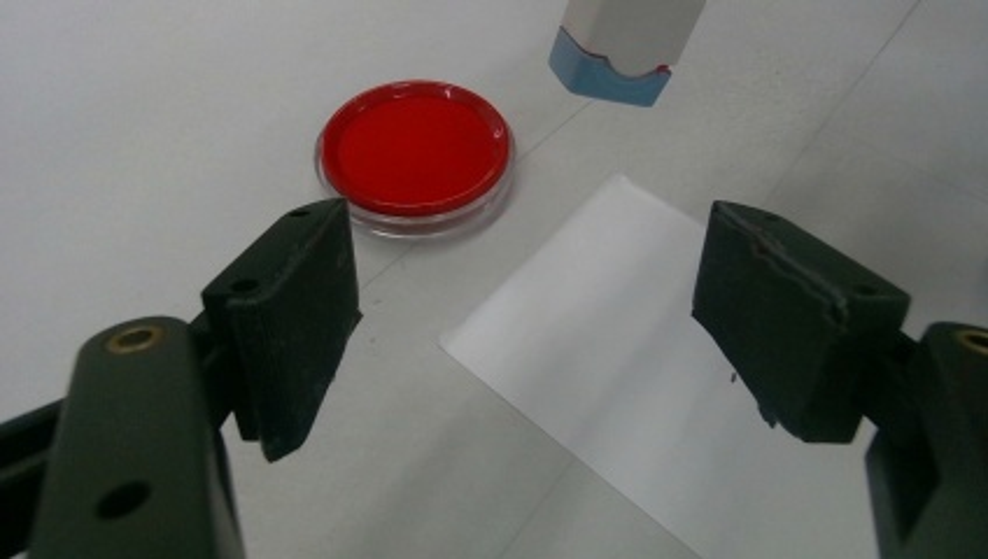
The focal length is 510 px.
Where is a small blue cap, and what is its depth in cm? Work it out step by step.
Position in the image: (588, 75)
Endpoints: (550, 53), (658, 95)
Span in pixels = sqrt((658 - 550)^2 + (95 - 53)^2) = 116 px
Real span ≈ 2.8 cm
Distance = focal length * real span / span in pixels = 510 * 2.8 / 116 = 12.3 cm
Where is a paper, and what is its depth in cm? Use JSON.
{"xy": [586, 343], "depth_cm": 17.3}
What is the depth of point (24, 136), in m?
0.215
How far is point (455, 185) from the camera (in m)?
0.194
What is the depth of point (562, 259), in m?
0.192
